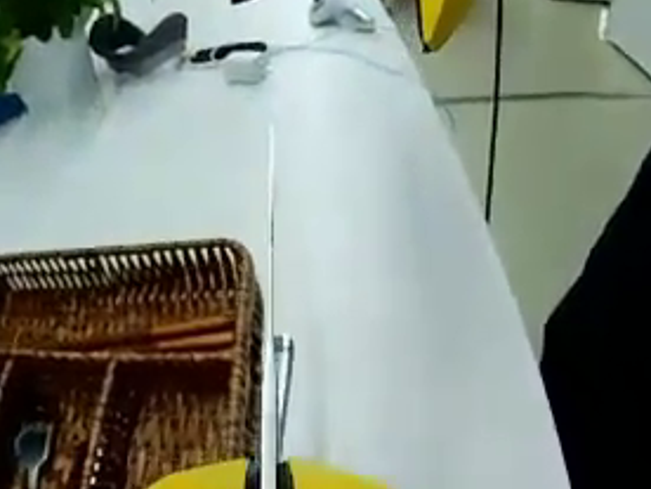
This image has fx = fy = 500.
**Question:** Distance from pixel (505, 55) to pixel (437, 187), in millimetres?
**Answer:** ~2189 millimetres

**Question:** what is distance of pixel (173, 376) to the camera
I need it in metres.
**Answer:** ~0.300 metres

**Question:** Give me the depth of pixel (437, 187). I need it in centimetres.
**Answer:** ~45.8 centimetres

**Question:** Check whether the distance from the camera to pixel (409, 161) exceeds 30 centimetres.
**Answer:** Yes

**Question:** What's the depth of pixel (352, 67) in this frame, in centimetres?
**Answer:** ~65.0 centimetres

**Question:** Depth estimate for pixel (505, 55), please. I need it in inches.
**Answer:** ~89.9 inches

